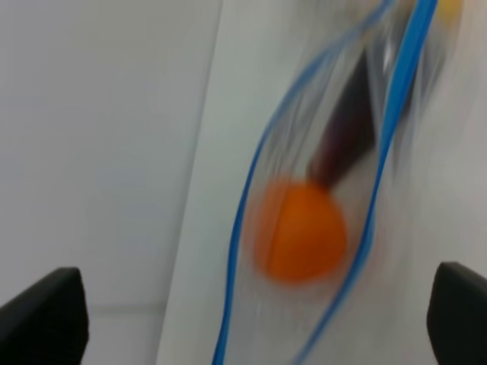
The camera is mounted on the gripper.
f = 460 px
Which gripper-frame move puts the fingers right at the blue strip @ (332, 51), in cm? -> right: 6.7 cm, up: 2.8 cm, forward: 28.9 cm
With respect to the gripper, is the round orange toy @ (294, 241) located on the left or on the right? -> right
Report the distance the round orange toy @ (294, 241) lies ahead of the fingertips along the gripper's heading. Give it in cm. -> 23.9 cm
